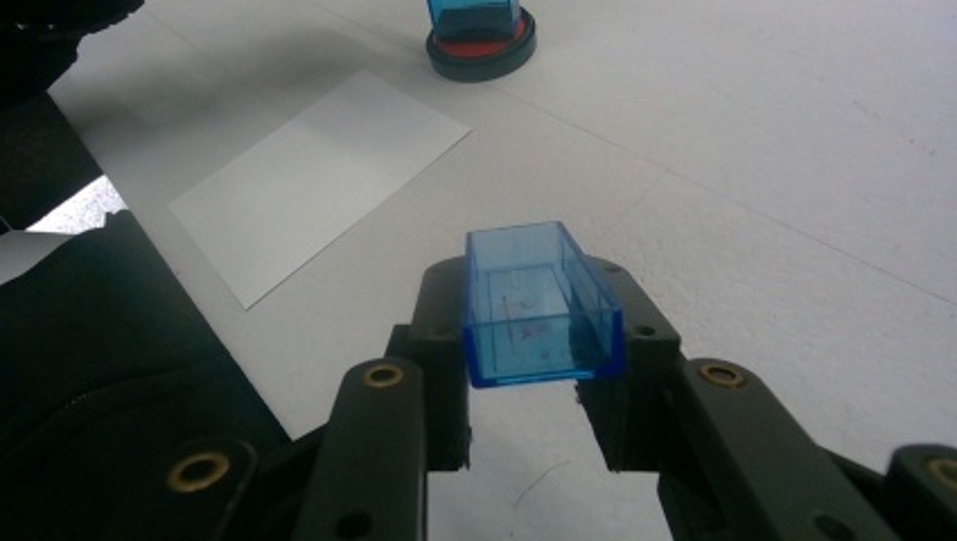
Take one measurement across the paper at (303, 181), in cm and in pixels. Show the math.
Actual size ≈ 14.5 cm
Endpoints: (207, 257), (410, 98)
Size in the image = sqrt((410 - 207)^2 + (257 - 98)^2) = 258 px
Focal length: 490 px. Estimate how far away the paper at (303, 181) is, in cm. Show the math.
Distance from the camera = focal length * actual size / size in the image = 490 * 14.5 / 258 = 27.5 cm
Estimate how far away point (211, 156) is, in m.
0.302
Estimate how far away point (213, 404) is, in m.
0.206
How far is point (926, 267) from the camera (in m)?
0.182
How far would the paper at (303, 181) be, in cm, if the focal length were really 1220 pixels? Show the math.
Distance from the camera = focal length * actual size / size in the image = 1220 * 14.5 / 258 = 68.6 cm
